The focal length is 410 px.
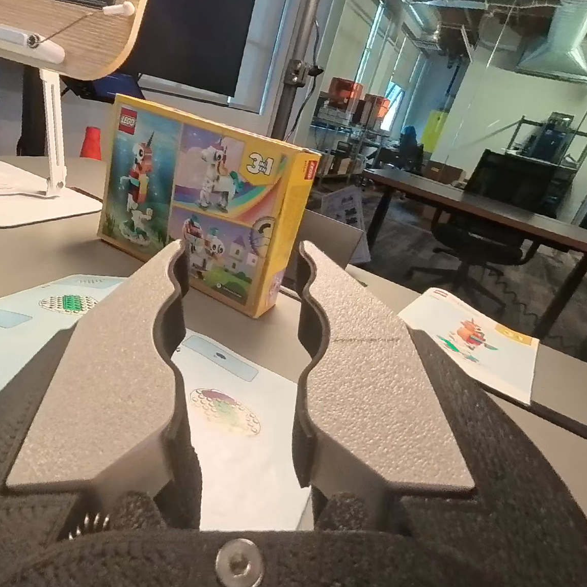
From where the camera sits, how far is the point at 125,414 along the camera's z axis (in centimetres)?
7.1

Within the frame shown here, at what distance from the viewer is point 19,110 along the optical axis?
225.8 cm

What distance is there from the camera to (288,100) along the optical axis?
65.0cm

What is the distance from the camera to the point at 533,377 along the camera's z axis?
1.356 ft

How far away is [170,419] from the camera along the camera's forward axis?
0.234 ft

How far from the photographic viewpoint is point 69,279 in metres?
0.304

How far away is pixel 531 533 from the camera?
0.063 m
